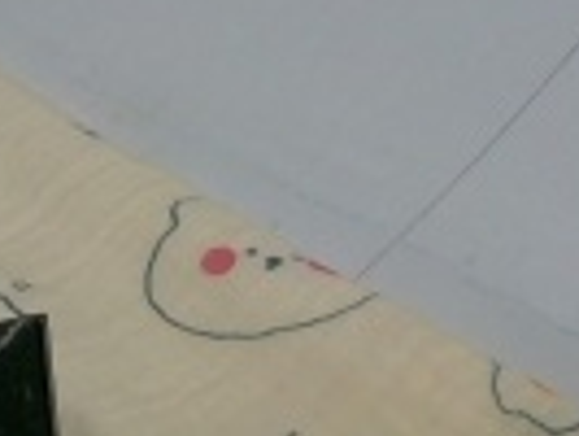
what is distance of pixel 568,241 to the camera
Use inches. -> ~8.1 in
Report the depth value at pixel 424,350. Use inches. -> ~7.0 in
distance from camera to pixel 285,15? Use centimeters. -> ~28.6 cm
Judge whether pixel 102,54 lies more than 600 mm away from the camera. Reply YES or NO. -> NO
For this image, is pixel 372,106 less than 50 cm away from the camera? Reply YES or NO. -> YES
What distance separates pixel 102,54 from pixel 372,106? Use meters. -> ~0.094 m
